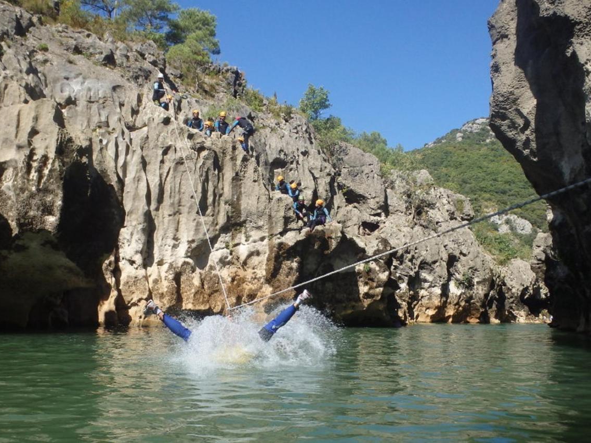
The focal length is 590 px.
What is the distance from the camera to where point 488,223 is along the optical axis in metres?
74.1

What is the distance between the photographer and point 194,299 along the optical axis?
74.0 ft

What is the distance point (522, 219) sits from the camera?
76509mm

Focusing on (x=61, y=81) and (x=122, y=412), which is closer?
(x=122, y=412)

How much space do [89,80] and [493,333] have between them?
19656mm

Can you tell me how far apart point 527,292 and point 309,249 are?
2775 cm

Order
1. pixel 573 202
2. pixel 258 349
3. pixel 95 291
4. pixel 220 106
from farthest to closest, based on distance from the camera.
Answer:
pixel 220 106
pixel 95 291
pixel 573 202
pixel 258 349

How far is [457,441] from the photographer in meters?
5.81

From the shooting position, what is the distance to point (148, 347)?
14.0m

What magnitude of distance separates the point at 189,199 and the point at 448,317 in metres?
21.5

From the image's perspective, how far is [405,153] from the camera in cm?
5773

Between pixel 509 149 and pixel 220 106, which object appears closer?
pixel 509 149

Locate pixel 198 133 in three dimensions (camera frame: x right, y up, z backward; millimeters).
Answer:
(-3982, 3619, -24130)

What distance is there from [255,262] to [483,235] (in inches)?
1476

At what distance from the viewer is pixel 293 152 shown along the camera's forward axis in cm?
3247

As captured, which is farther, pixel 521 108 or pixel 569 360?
pixel 521 108

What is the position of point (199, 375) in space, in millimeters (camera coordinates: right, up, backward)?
(-1554, -2508, -9568)

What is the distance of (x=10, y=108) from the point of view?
1808 centimetres

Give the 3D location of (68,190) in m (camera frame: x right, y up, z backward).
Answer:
(-7.12, 0.96, -18.47)

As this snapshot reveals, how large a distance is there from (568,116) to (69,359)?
12.8 m

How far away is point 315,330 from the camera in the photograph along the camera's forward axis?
2194 cm

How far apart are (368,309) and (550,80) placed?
1519 centimetres

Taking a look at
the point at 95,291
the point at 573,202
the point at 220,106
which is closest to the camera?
the point at 573,202
